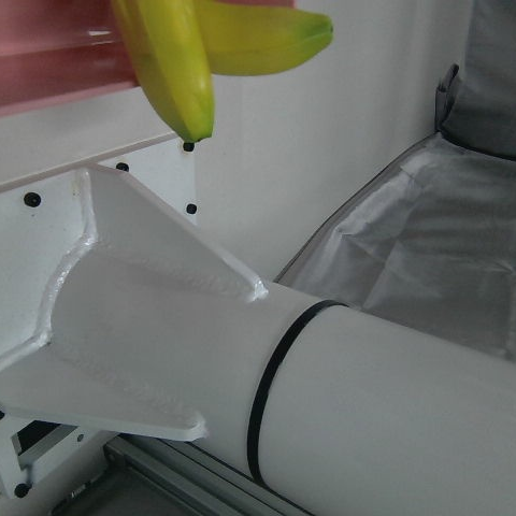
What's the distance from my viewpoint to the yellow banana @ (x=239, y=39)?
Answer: Depth: 26.6 centimetres.
